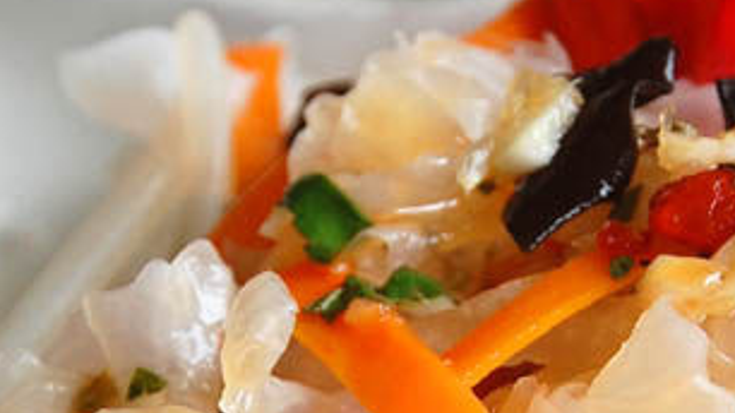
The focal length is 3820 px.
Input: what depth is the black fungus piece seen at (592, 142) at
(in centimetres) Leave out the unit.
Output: 36.1
